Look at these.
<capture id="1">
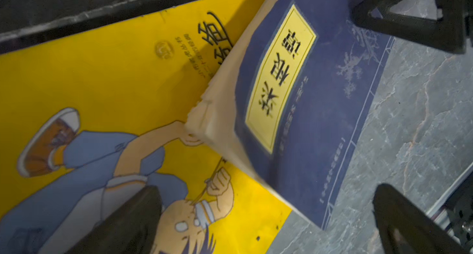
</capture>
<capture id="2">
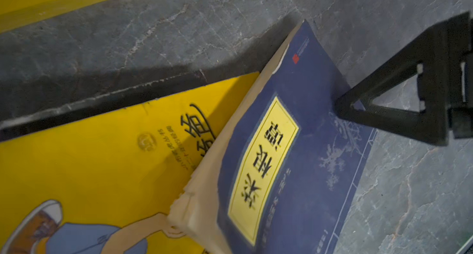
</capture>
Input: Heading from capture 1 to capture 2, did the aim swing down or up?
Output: up
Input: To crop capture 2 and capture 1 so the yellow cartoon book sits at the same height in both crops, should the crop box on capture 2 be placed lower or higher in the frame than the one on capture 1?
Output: lower
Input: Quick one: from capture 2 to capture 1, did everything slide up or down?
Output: up
